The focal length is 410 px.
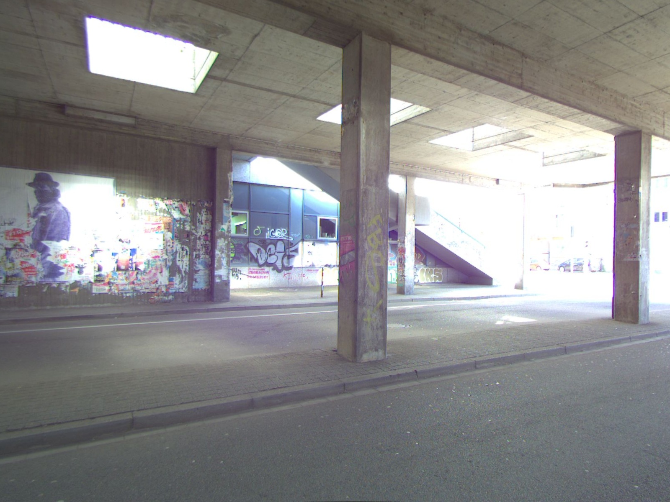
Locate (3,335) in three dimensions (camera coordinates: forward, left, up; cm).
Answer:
(741, 569, -140)

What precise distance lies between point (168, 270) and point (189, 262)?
608 millimetres

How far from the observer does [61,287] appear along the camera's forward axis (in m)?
10.8

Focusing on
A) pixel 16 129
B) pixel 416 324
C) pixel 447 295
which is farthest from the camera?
pixel 447 295

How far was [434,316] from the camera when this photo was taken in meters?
9.54

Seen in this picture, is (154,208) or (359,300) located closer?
(359,300)

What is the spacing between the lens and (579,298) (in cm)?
1399

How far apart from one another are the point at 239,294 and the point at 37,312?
17.8 ft

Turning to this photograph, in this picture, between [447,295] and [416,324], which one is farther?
[447,295]

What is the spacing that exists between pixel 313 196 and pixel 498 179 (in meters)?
8.30

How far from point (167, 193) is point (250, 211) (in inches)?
193

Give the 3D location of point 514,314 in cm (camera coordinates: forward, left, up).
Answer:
(1013, -453, -153)

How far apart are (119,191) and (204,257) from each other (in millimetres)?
2771

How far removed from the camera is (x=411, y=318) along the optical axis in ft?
30.2

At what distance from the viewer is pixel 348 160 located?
5.37 m

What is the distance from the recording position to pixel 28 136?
10.5m

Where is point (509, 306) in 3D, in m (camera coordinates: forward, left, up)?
(11.55, -5.01, -1.54)

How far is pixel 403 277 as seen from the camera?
1581 cm

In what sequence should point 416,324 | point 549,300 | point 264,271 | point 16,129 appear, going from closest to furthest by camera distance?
1. point 416,324
2. point 16,129
3. point 549,300
4. point 264,271

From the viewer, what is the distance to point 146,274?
11.8m

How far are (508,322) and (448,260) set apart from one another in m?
13.0

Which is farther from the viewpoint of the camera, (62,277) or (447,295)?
(447,295)

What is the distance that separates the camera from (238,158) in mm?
16409
